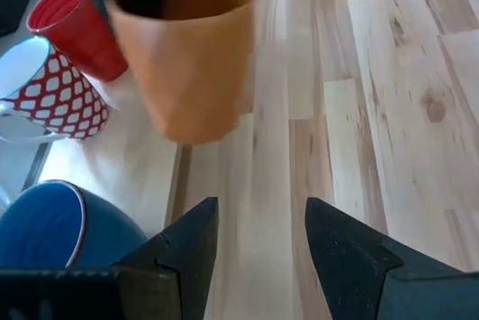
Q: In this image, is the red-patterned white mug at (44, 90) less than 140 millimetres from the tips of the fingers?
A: no
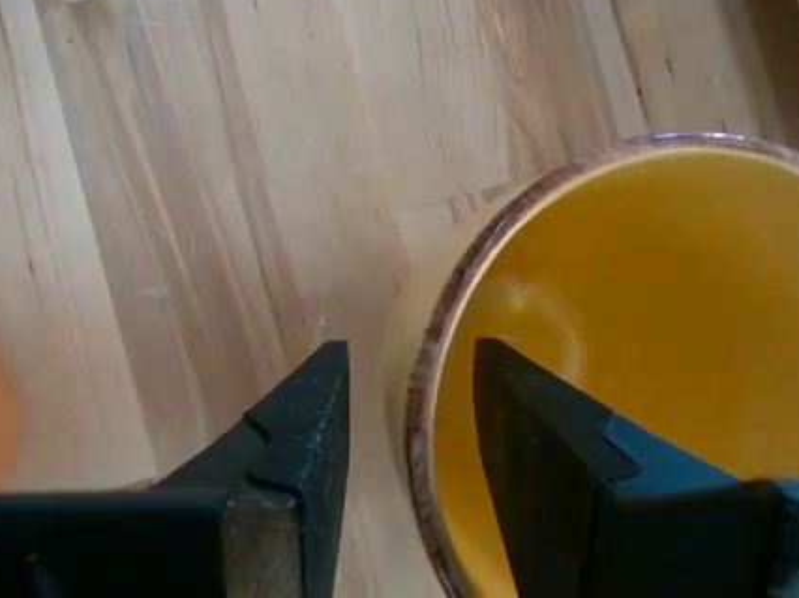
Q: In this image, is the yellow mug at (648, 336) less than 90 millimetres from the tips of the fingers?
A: yes
